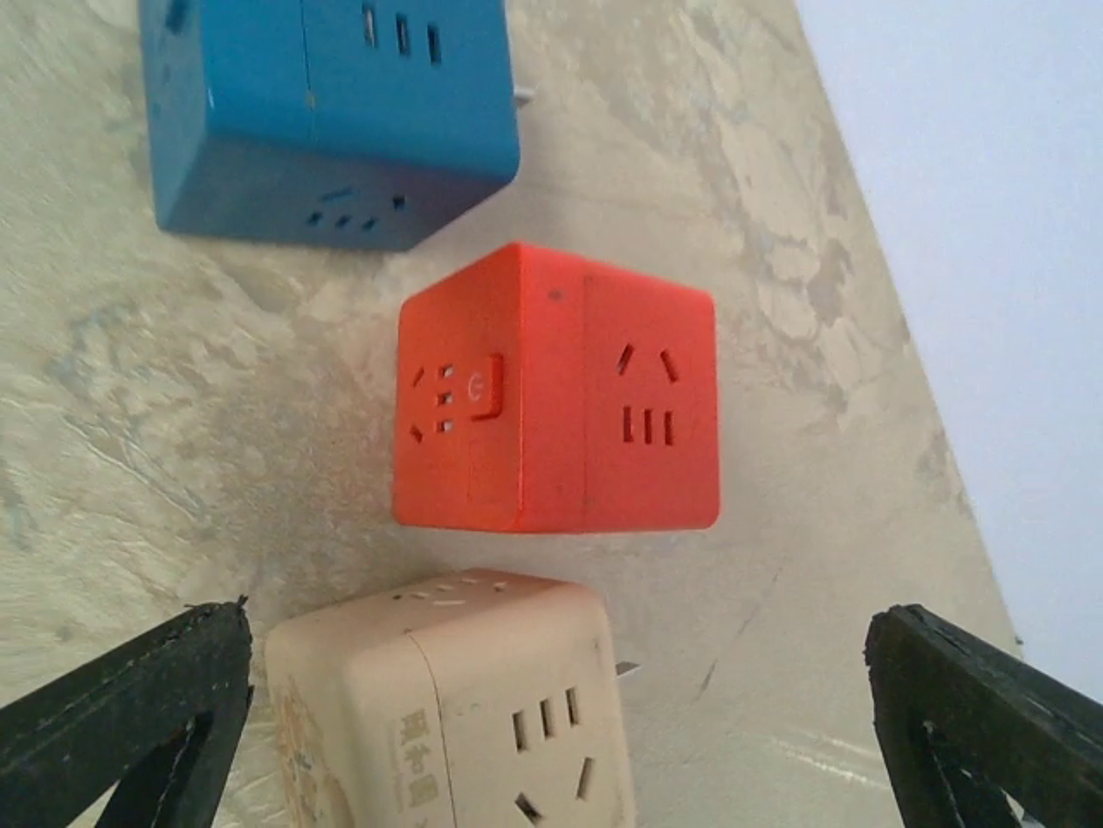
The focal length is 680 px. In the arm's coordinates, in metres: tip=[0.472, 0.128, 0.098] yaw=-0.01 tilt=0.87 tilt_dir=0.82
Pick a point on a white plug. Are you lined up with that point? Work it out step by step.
White plug: pixel (454, 699)
Where the gripper would land if it went straight down: (423, 611)
Gap right in the picture ≈ 0.001 m
Gap up in the picture ≈ -0.014 m
Picture right, in the arm's axes = (cos(yaw), sin(yaw)) = (cos(-0.01), sin(-0.01)) = (1.000, -0.010)
Picture up, in the arm's axes = (-sin(yaw), cos(yaw)) = (0.010, 1.000)
Move = gap right × picture right + gap up × picture up = 0.001 × (1.000, -0.010) + (-0.014) × (0.010, 1.000) = (0.001, -0.014) m
New position = tip + move = (0.472, 0.128) + (0.001, -0.014) = (0.473, 0.114) m
Length of the move = √(0.001² + (-0.014)²) = 0.014 m
Lined up (within 0.02 m)? 0.014 < 0.02, so yes
